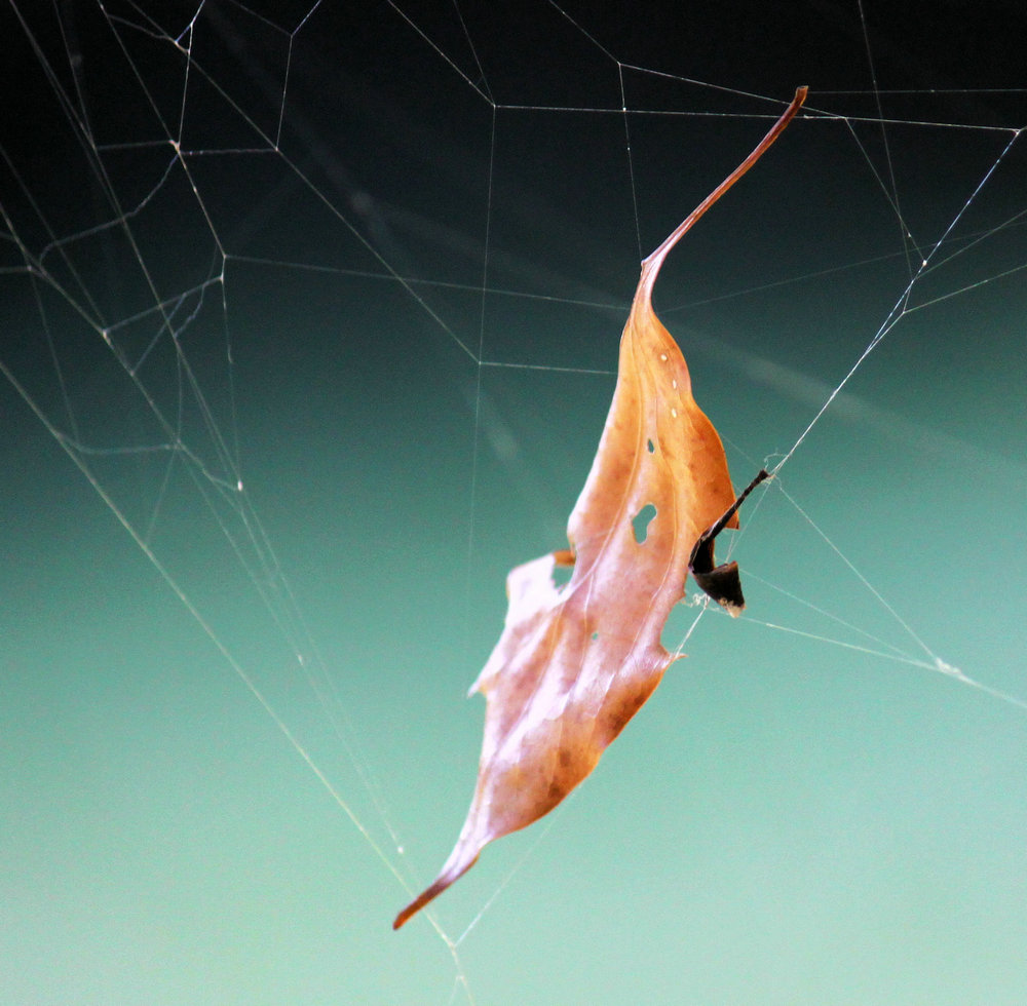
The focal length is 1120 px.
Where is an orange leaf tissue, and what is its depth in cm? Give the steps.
Location: (609, 580)
Edges: (400, 925), (800, 87)
Size in pixels = √((800 - 400)² + (925 - 87)²) = 929 px
Real size ≈ 8.5 cm
Distance = focal length · real size / size in pixels = 1120 · 8.5 / 929 = 10.2 cm
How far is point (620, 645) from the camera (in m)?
0.10
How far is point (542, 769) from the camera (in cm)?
9.8
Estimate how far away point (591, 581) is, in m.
0.11
